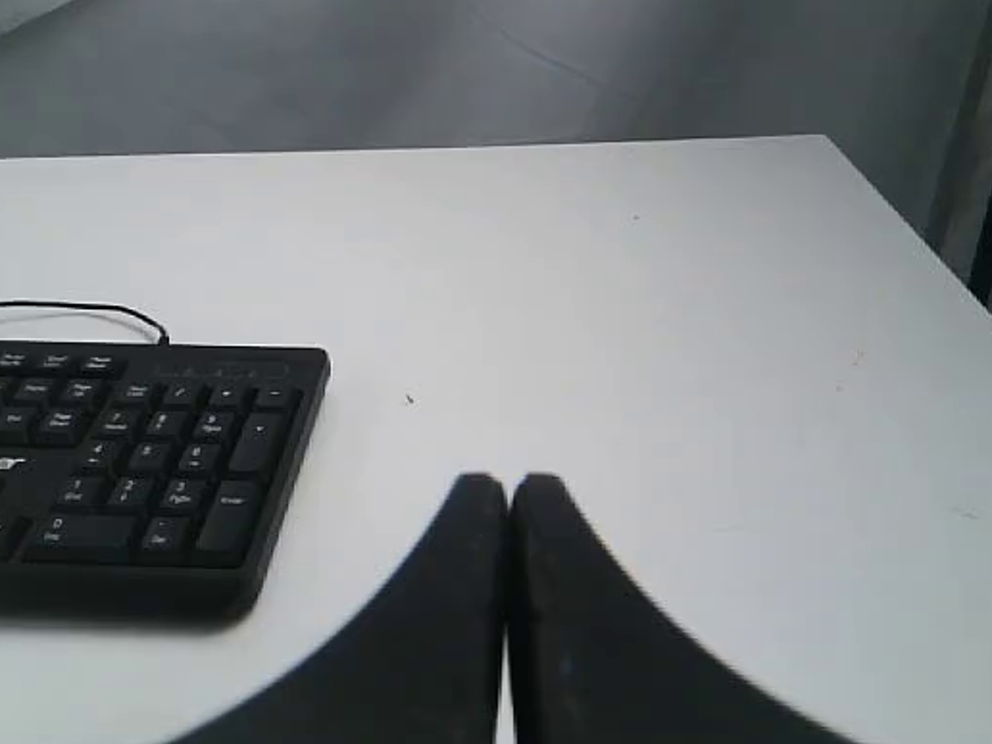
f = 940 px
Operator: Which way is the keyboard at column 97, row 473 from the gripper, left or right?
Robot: left
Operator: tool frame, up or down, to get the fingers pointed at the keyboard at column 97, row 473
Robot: down
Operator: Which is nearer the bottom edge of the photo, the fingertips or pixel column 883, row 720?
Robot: pixel column 883, row 720
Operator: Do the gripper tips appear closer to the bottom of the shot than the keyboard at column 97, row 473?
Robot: yes
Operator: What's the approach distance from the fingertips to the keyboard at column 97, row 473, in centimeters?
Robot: roughly 21.6 cm
